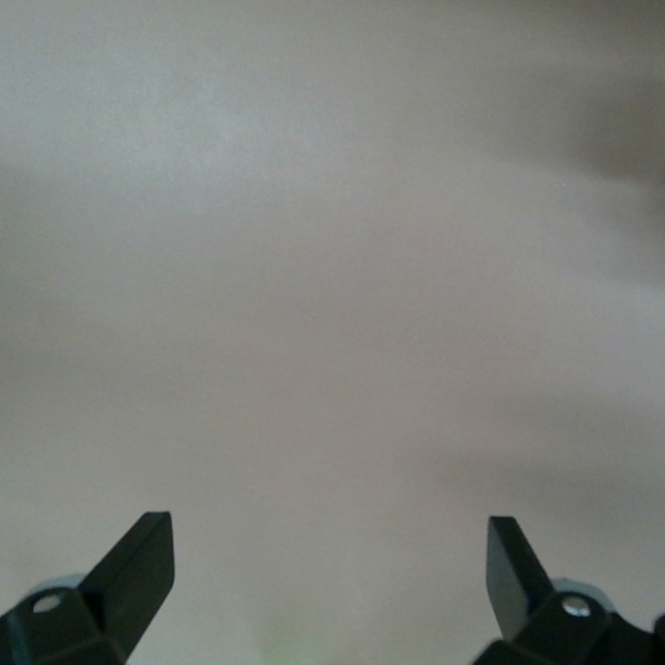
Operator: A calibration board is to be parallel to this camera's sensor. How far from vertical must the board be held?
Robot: 77 degrees
